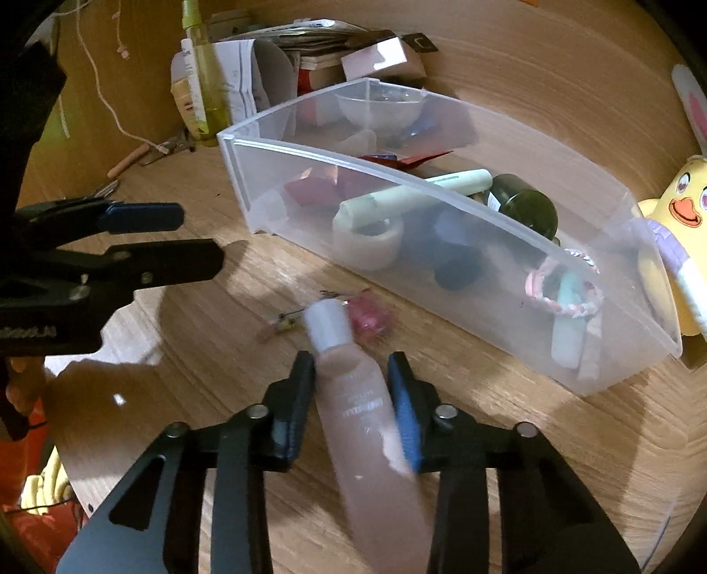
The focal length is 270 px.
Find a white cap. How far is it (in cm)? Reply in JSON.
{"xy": [327, 323], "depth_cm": 12.4}
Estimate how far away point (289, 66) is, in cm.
21.3
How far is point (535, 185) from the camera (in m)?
0.182
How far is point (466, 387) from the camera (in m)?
0.122
